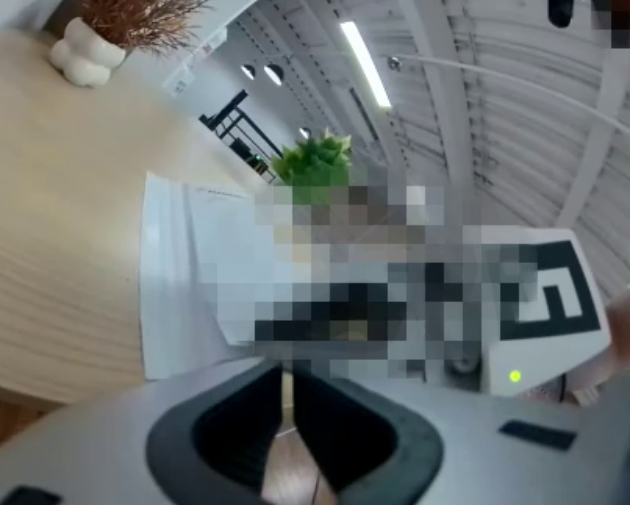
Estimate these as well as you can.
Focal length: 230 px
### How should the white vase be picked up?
Grip its rounded body gently and keep it upright so the dried stems don't fall out or snap.

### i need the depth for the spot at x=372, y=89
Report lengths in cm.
250.6 centimetres

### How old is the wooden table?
The photo can't show how old the table is.

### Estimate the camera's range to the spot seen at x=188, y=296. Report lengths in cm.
18.0 centimetres

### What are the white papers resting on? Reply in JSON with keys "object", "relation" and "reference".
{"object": "white papers", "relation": "on", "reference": "wooden table"}

